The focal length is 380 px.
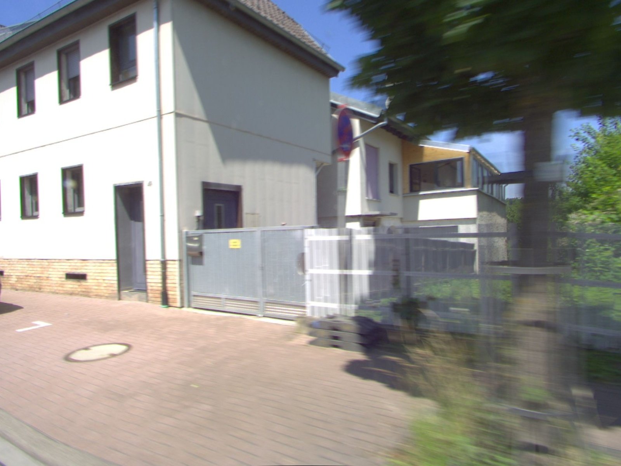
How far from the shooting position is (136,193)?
8.78 meters

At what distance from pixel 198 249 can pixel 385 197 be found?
29.0 ft

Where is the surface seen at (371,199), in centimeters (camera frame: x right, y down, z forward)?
(211, -112, 1336)

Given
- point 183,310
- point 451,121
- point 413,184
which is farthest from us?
point 413,184

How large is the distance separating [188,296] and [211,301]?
24.7 inches

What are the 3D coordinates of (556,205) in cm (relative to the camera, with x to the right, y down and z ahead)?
(124, -13, 195)

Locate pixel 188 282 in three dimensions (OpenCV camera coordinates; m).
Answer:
(-2.50, 0.98, 7.74)

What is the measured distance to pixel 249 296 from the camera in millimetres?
6804

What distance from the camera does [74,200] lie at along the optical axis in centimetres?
976

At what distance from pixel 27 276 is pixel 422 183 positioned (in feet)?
51.6

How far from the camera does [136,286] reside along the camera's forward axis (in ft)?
28.8

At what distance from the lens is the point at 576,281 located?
1836 millimetres

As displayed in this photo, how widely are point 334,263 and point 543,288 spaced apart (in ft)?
11.0

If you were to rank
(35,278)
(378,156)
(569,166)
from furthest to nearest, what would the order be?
(378,156), (35,278), (569,166)

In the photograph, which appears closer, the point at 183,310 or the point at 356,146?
the point at 356,146

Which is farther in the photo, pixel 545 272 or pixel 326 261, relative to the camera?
pixel 326 261

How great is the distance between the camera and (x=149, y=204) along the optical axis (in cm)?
804

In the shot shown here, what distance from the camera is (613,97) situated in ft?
7.93

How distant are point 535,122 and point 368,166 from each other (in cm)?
1176

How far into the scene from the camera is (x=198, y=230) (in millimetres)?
8041

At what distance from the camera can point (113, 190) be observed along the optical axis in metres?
8.59

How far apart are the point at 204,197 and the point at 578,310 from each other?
6710 millimetres

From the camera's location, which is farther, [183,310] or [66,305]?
[66,305]
